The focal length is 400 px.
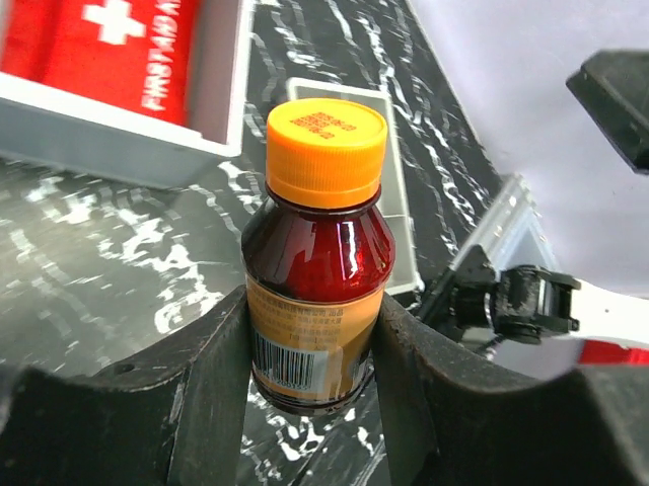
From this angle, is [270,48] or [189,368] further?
[270,48]

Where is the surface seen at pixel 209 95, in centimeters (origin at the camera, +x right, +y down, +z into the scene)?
(-8.1, -11.3, 29.7)

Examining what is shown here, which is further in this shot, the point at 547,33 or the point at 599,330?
the point at 547,33

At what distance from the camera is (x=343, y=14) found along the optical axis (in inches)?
19.30

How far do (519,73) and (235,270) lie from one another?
0.510m

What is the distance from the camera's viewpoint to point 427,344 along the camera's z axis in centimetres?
9.0

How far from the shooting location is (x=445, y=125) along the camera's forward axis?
1.941 ft

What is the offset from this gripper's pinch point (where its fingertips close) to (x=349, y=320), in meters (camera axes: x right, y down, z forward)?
(0.010, 0.001, -0.042)

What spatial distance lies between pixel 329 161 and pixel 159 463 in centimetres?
6.4

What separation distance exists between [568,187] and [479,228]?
18.2cm

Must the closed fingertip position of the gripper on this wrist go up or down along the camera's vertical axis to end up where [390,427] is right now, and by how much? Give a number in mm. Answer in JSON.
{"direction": "down", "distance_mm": 30}

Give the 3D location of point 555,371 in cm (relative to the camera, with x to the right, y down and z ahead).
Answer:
(42.5, 22.4, 70.3)

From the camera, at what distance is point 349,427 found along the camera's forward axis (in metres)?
0.432

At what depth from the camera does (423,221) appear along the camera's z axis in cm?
53.9

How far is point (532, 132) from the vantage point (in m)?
0.625

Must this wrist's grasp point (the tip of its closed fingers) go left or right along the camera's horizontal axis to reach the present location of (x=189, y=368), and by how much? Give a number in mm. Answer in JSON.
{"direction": "left", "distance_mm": 22}

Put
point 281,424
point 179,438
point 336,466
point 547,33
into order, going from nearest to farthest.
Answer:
point 179,438 → point 281,424 → point 336,466 → point 547,33

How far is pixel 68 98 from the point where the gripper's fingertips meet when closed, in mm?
173

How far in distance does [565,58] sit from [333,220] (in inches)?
23.89

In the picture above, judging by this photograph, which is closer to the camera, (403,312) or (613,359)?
(403,312)

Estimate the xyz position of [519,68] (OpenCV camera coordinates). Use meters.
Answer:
(0.296, -0.260, 0.576)

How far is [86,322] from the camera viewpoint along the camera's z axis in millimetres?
300

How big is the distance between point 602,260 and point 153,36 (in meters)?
0.765

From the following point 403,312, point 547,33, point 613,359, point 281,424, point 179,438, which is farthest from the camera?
point 613,359

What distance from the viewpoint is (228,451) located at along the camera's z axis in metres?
0.102

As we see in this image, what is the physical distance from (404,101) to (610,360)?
0.608 meters

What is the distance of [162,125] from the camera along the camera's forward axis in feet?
0.770
